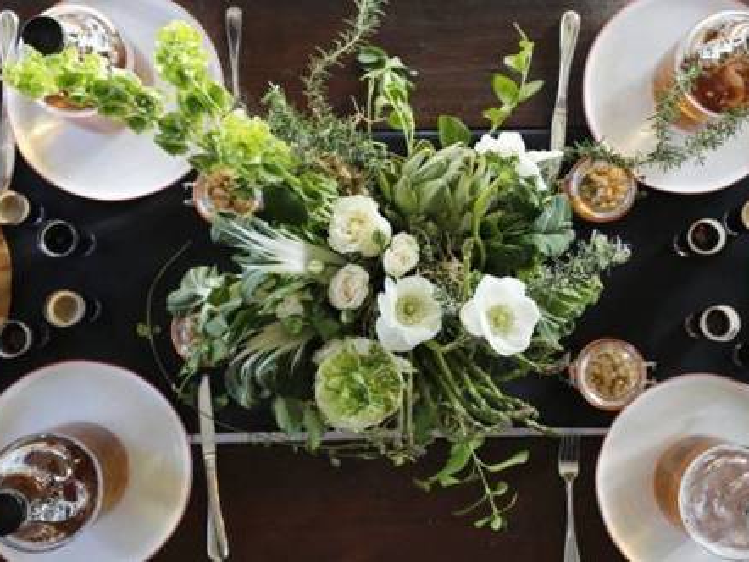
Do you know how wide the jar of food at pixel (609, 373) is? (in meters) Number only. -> 0.08
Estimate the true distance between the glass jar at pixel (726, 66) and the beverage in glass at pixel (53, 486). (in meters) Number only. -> 0.88
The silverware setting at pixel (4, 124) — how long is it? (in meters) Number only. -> 0.21
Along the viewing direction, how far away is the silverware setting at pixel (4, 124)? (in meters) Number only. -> 1.42
